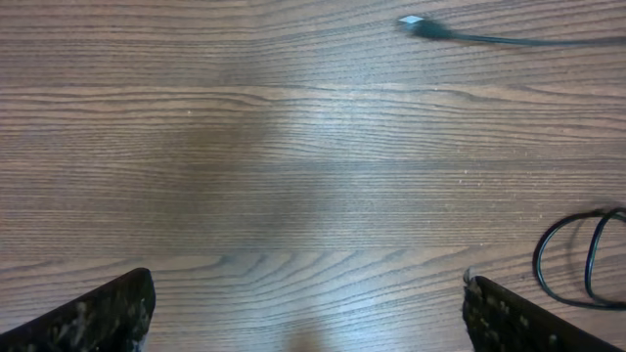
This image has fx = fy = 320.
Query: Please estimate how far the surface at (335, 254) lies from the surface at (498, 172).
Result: 184 mm.
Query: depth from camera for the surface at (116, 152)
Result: 292 mm.
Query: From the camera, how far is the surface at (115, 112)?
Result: 286 mm.
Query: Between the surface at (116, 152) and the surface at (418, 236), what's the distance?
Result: 302 mm.
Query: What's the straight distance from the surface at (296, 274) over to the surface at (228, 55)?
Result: 220 mm.
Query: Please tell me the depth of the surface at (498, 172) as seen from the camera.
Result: 320 mm.
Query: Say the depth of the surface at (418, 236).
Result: 324 mm.
